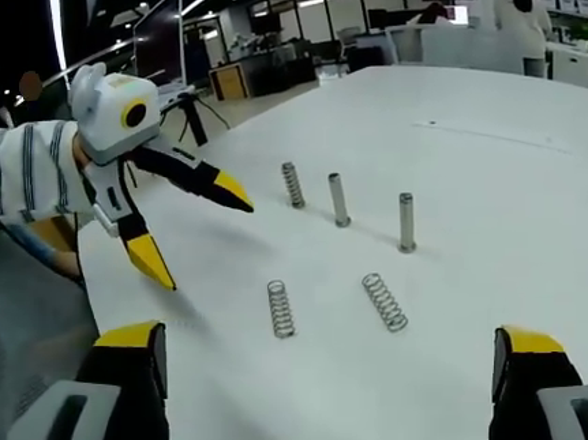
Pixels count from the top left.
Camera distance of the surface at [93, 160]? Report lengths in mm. Approximately 208 mm
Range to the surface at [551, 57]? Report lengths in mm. Approximately 1503 mm
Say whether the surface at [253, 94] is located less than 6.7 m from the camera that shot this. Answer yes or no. Yes
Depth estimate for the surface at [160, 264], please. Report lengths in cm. Approximately 20.3 cm
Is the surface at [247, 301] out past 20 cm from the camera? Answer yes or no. Yes
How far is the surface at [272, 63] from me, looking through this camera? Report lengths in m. Approximately 4.546 m
